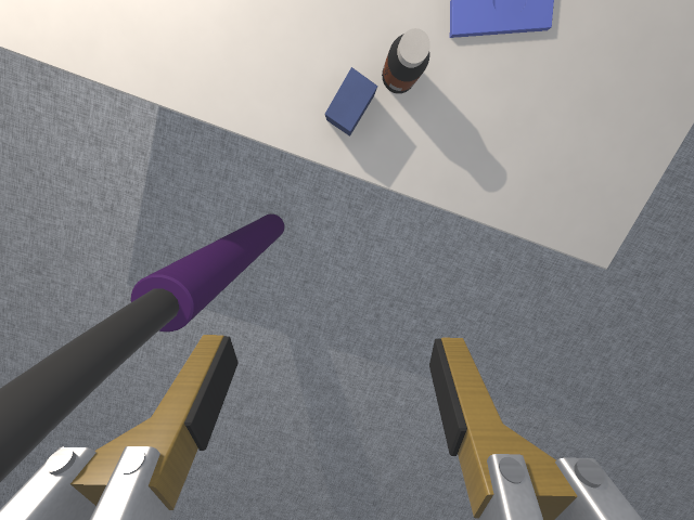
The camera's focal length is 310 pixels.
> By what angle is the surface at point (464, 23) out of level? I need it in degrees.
0
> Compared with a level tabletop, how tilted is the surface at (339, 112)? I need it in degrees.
0
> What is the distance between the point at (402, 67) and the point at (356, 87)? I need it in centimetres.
5.6
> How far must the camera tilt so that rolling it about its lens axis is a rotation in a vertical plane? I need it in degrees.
75
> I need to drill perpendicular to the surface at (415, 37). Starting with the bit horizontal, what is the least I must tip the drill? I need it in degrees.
90
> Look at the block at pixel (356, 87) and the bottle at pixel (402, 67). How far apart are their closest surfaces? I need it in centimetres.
1.7
